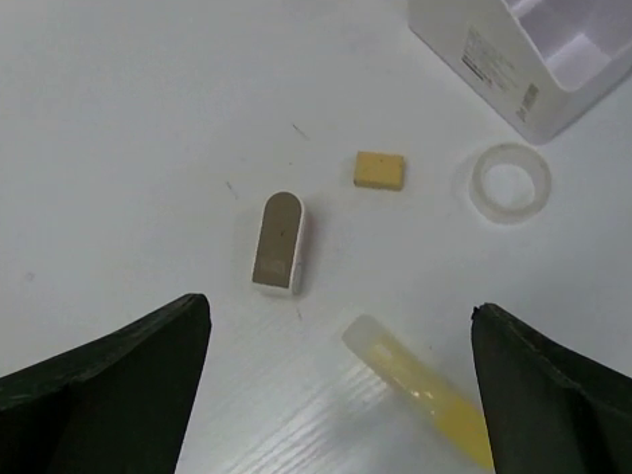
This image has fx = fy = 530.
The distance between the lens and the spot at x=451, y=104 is 37.6 cm.
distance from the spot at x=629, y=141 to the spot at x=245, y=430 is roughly 32.1 cm
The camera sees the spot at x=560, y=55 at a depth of 37.1 cm.
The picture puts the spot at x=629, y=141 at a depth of 34.8 cm.
